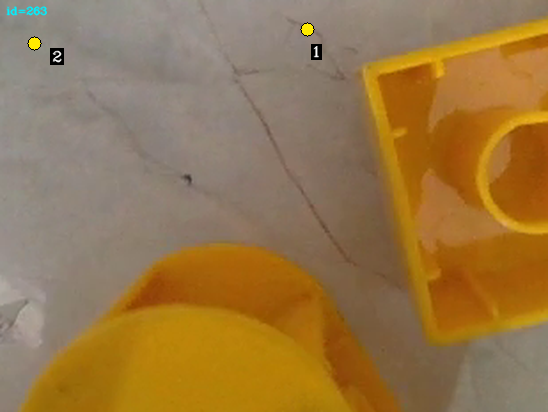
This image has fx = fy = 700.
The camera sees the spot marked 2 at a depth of 97 millimeters.
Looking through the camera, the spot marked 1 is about 95 millimeters away.
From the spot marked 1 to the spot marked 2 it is 38 millimeters.
